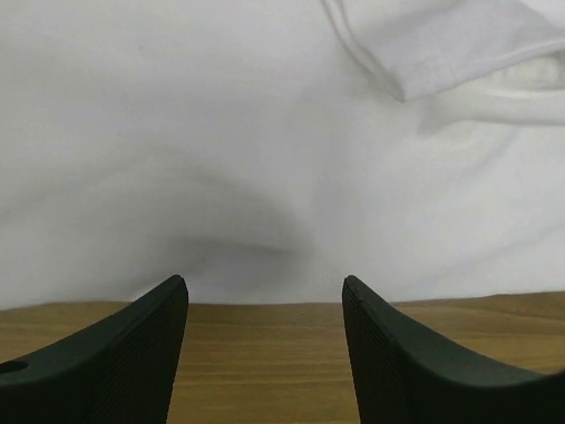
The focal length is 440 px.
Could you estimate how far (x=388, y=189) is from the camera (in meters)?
0.192

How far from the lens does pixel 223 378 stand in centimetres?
20.3

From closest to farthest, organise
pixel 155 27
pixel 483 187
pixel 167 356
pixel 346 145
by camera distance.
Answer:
pixel 167 356 → pixel 155 27 → pixel 346 145 → pixel 483 187

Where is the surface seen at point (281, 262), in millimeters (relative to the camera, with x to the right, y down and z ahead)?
(0, 22, 193)

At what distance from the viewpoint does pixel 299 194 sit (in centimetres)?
18.4

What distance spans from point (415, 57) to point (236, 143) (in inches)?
3.11

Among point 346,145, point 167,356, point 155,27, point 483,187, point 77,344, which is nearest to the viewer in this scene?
point 77,344

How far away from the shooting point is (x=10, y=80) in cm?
15.6

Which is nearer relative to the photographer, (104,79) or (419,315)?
(104,79)

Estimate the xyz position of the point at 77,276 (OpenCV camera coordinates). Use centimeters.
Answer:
(-8.4, 2.6, 17.7)

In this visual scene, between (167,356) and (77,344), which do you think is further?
(167,356)

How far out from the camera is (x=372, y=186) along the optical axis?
0.622 feet

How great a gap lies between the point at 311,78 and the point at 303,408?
158 millimetres

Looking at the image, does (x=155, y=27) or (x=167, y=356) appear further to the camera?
(x=155, y=27)

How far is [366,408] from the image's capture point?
108mm

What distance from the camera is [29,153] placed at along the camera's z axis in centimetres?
16.2

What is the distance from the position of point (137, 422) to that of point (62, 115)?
0.382 feet

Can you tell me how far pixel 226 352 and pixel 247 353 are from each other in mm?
10

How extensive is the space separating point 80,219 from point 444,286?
169 mm

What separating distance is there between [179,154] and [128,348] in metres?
0.096

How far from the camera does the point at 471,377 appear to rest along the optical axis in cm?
6.5

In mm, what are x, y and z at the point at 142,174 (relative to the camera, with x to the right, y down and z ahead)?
(-55, -15, 171)

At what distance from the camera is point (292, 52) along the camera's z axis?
0.561 feet
